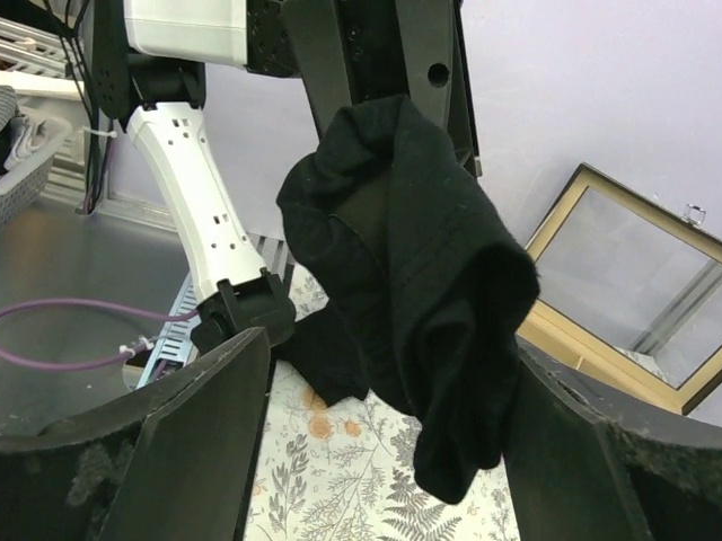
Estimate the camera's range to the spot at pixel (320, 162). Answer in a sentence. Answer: The spot at pixel (320, 162) is at a depth of 0.154 metres.
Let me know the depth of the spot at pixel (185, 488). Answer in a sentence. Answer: The camera depth at the spot at pixel (185, 488) is 0.088 metres.
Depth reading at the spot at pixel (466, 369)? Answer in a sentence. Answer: Measured from the camera, the spot at pixel (466, 369) is 0.115 metres away.
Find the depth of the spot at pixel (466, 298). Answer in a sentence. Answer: In this image, the depth of the spot at pixel (466, 298) is roughly 0.108 metres.
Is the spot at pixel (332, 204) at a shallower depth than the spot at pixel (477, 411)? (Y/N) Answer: N
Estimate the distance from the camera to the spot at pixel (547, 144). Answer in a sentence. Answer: The z-distance from the camera to the spot at pixel (547, 144) is 0.700 metres.
